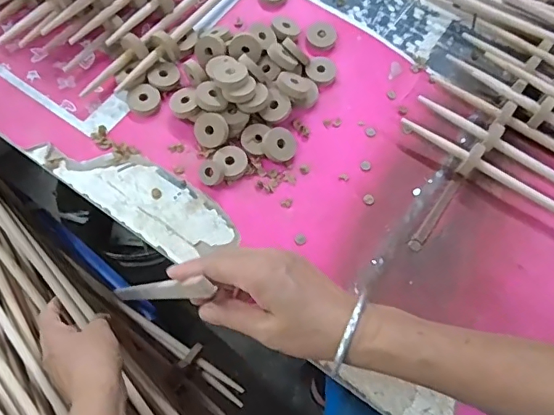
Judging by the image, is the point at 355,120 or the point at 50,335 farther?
the point at 355,120

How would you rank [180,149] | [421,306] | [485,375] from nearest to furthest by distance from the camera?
[485,375]
[421,306]
[180,149]

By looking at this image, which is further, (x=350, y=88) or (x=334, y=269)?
(x=350, y=88)

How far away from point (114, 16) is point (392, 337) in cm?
43.2

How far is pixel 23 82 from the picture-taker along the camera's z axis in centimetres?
51.3

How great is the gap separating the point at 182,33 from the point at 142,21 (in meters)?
0.052

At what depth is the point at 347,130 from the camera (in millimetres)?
522

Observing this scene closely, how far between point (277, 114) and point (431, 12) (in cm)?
26.0

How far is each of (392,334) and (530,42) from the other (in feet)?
1.391

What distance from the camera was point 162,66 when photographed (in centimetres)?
52.3

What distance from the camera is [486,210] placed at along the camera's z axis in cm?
49.5

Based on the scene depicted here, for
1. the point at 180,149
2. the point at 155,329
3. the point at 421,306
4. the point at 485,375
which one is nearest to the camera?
the point at 485,375

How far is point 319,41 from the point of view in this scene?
552 millimetres

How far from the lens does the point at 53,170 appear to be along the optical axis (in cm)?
47.4

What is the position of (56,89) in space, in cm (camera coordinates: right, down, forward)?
(-23.8, -12.8, 51.3)

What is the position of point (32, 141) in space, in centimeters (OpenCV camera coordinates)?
(-24.9, -6.7, 48.5)

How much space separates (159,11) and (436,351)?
1.509 feet

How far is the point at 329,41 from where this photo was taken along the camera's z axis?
1.809ft

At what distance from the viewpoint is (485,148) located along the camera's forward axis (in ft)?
1.589

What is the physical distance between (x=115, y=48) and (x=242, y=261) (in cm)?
32.1

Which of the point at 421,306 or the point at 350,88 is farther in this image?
the point at 350,88

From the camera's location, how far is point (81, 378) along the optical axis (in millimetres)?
406

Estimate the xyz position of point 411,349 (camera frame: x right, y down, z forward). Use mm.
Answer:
(89, 93, 322)
